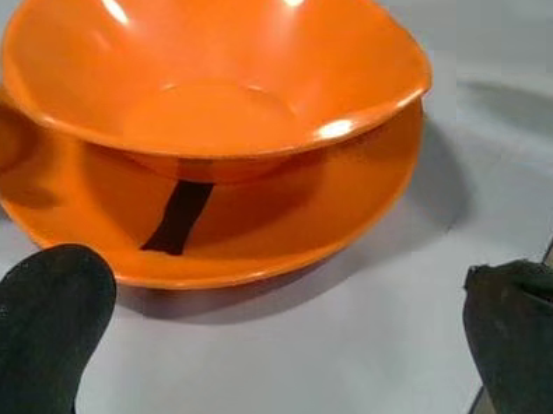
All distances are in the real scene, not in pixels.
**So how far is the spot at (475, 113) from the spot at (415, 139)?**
70 millimeters

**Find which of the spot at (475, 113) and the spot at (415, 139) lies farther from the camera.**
the spot at (475, 113)

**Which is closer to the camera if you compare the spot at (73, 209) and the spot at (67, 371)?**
the spot at (67, 371)

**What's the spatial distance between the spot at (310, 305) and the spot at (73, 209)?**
113 millimeters

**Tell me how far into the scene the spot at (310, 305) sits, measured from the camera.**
232 millimeters

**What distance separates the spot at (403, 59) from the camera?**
273 millimeters

